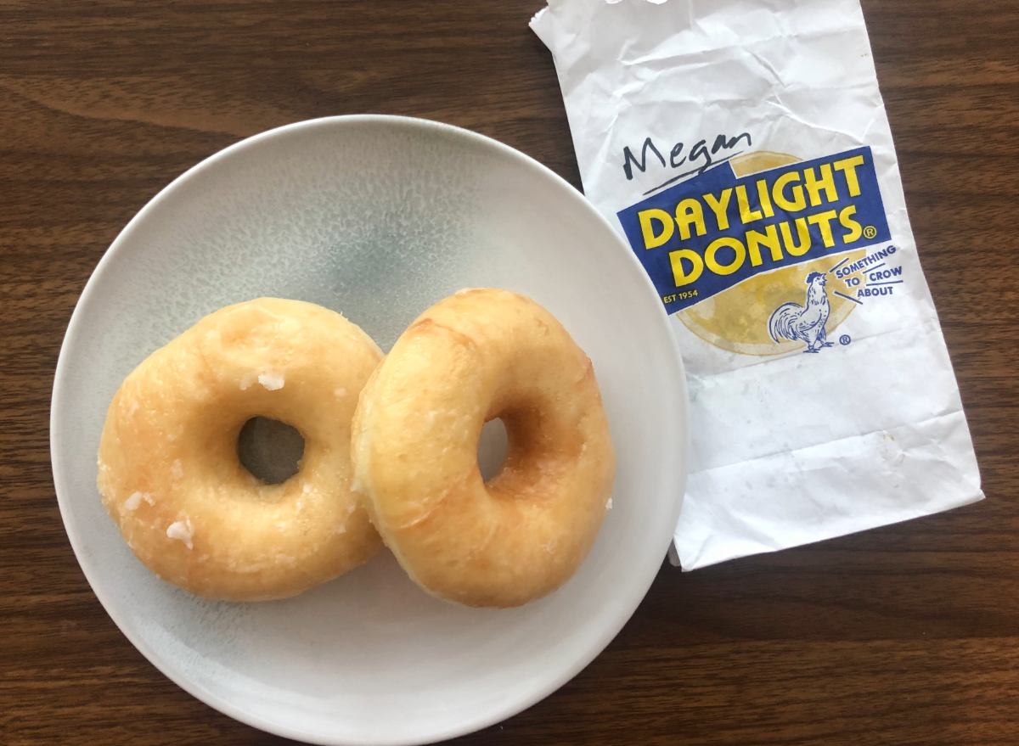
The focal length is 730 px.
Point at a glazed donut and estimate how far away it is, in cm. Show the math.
Location: (443, 451)
Endpoints: (474, 289), (495, 604)
Size in the image = √((495 - 474)² + (604 - 289)²) = 316 px
Actual size ≈ 9.6 cm
Depth = focal length × actual size / size in the image = 730 × 9.6 / 316 = 22.2 cm
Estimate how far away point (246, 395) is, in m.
0.228
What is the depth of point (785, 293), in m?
0.286
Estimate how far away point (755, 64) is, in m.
0.281
